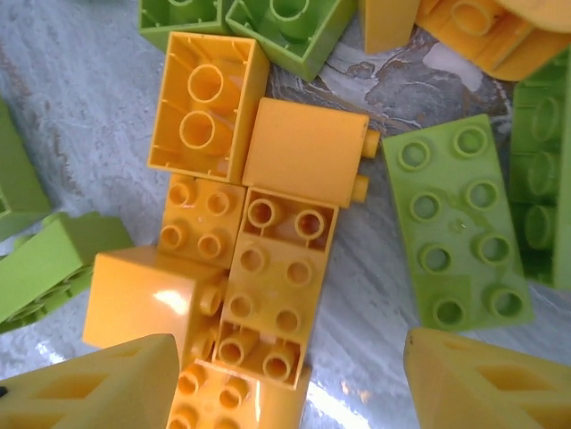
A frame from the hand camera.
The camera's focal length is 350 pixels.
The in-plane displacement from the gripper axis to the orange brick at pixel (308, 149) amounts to 0.6 centimetres right and 4.2 centimetres up.
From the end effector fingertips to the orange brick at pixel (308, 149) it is 6.3 centimetres.
